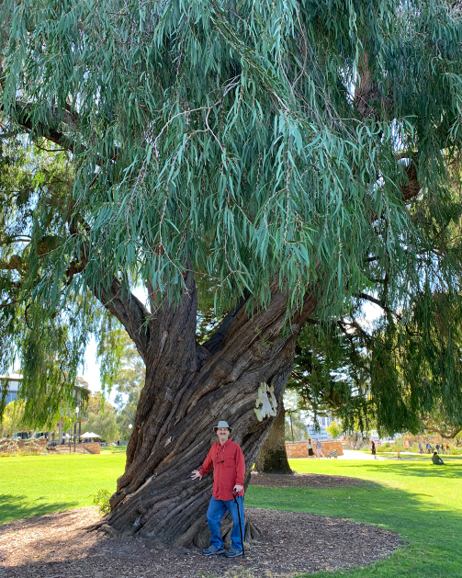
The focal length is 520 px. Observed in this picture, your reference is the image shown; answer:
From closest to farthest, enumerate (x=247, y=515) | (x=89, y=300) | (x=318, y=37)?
(x=318, y=37) → (x=247, y=515) → (x=89, y=300)

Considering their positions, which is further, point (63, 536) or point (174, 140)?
point (63, 536)

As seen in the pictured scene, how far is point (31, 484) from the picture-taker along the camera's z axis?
1124 cm

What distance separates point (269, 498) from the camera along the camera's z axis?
330 inches

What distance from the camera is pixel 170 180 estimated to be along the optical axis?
3.06 meters

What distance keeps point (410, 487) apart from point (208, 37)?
10432 millimetres

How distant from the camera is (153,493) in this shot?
507 centimetres

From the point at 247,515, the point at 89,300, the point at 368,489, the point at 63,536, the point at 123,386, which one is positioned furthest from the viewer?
the point at 123,386

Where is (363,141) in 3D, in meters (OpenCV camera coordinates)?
(1.05, -1.17, 4.11)

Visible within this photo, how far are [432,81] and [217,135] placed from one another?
228cm

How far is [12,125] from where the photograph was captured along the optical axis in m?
5.52

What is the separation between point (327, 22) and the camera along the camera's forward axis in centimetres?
390

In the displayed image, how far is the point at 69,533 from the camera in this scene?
17.6 feet

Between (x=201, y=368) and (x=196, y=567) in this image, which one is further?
(x=201, y=368)

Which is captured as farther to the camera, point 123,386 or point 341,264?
point 123,386

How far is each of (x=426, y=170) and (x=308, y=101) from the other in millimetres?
1480

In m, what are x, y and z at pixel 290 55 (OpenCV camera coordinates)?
(0.45, -1.75, 3.88)

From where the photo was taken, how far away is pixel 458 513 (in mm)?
7598

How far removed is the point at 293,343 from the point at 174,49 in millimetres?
3195

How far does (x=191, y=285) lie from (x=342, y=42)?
301 cm

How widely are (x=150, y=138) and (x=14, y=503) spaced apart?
289 inches

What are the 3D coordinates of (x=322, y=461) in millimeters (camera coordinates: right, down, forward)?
(3404, 6400, 19203)

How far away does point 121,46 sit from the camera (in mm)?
3660
